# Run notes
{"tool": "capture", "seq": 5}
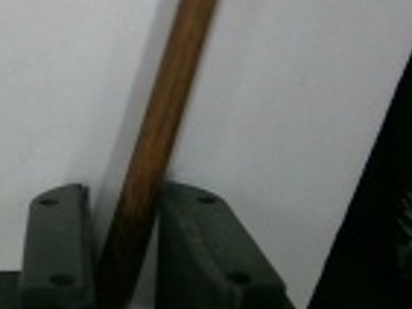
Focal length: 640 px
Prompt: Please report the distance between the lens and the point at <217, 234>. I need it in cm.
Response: 8.4 cm.

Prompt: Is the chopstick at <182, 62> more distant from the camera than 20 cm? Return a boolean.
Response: False

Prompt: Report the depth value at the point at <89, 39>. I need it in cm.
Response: 10.4 cm.

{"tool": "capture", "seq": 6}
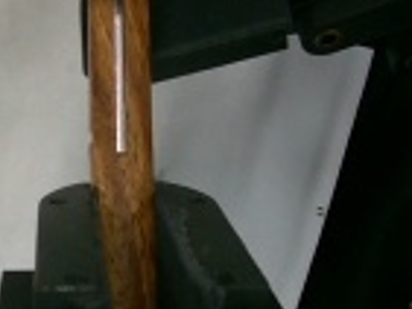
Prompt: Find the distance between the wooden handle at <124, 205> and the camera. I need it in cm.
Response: 8.8 cm.

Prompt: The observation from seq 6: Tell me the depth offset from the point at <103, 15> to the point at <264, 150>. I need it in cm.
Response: 10.4 cm.

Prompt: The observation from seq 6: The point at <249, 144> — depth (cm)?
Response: 19.6 cm.

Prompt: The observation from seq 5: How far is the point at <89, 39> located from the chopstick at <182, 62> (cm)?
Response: 1.6 cm.

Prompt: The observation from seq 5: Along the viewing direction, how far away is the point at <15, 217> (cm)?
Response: 10.4 cm.

